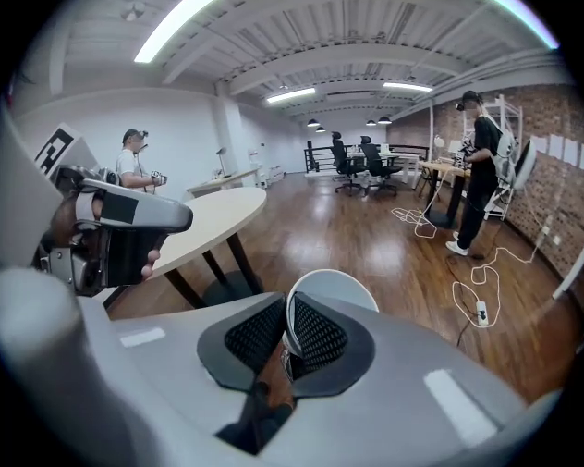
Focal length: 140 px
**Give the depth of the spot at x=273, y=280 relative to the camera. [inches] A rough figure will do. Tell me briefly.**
44 inches.

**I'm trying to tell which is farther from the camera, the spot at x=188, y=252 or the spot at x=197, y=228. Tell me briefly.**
The spot at x=197, y=228, I'd say.

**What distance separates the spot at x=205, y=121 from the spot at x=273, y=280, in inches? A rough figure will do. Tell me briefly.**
About 122 inches apart.

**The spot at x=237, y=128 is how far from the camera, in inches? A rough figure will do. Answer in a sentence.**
The camera is 98 inches from the spot at x=237, y=128.

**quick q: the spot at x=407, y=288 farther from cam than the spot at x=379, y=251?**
No

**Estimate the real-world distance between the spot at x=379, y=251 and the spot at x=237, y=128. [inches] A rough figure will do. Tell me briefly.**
Approximately 137 inches.

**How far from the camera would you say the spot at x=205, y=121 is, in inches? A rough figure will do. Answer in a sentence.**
The depth is 78 inches.

